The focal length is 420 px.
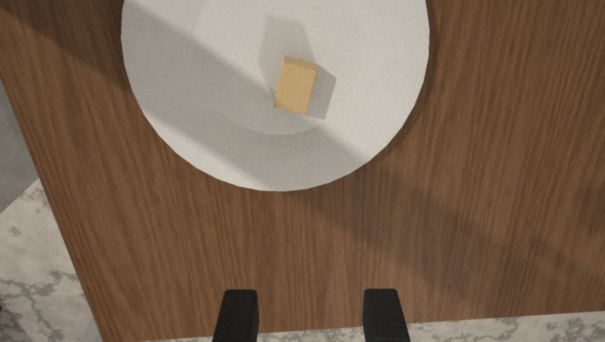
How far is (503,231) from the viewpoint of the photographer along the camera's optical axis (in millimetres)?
412

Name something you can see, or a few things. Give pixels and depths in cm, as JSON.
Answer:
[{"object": "block", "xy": [295, 85], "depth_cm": 30.8}, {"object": "plate", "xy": [235, 74], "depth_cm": 32.4}]

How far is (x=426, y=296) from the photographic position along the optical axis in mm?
449

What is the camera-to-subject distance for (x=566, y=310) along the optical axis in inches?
18.41

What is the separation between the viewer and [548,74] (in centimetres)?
33.9

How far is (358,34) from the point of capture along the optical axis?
314 mm

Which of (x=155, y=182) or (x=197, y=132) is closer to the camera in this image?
(x=197, y=132)

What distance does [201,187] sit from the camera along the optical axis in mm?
374

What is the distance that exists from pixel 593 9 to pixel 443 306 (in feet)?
1.022

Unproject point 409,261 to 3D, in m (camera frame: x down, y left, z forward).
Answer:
(0.091, -0.108, 0.424)

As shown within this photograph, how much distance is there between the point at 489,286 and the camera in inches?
17.53

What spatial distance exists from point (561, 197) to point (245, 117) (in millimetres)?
304

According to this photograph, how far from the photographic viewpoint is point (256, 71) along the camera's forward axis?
0.323 m

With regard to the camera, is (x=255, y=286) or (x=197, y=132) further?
(x=255, y=286)

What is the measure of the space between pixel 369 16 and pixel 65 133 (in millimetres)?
260

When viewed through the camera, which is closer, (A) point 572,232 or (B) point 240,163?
(B) point 240,163

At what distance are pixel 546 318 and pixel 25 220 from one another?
5.774 feet

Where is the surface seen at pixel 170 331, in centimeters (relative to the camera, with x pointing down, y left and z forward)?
(17.5, 14.4, 45.7)
